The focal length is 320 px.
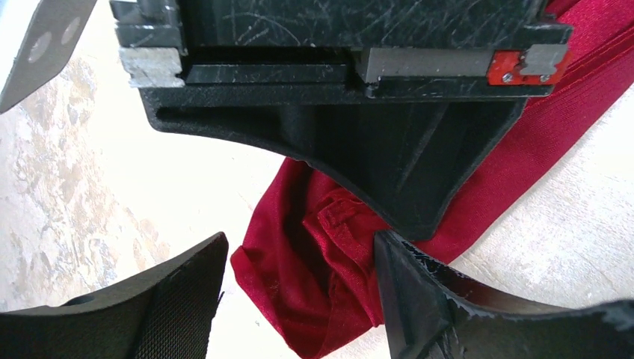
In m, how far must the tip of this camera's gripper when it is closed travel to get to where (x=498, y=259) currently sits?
0.091

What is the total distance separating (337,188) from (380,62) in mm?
92

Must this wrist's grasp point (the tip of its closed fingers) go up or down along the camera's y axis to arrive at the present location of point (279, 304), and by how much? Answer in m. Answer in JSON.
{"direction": "down", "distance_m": 0.032}

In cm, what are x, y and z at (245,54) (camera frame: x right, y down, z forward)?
(-1.6, -2.7, 6.8)

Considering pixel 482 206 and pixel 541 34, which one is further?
pixel 482 206

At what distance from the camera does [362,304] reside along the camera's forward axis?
14.7 cm

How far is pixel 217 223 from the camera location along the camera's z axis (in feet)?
0.673

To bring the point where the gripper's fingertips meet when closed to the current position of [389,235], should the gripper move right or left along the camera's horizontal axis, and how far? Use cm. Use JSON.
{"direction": "right", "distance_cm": 3.7}

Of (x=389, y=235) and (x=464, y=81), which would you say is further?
(x=389, y=235)

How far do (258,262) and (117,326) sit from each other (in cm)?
9.8

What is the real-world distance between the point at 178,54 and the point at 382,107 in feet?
0.195

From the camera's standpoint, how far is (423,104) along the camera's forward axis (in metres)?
0.092

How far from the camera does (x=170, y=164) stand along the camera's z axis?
212mm

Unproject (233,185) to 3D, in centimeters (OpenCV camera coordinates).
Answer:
(-5.4, 0.2, 19.6)

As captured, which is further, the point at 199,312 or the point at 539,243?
the point at 539,243

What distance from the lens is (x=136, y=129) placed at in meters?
0.218

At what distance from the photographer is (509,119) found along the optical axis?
91mm

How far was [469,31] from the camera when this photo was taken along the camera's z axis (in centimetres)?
6.2

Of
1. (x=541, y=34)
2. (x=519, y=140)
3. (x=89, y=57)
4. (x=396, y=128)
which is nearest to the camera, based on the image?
(x=541, y=34)

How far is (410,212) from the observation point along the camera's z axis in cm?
12.7

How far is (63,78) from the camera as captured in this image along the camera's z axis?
0.238 metres

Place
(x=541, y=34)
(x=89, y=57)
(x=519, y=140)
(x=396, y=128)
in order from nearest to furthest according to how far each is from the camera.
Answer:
(x=541, y=34), (x=396, y=128), (x=519, y=140), (x=89, y=57)

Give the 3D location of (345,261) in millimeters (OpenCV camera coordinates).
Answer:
(11, 36, 145)

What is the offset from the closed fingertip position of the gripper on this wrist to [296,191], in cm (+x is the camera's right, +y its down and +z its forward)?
(-0.4, -2.1, 0.7)

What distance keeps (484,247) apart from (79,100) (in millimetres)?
285

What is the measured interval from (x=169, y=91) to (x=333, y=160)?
5.0cm
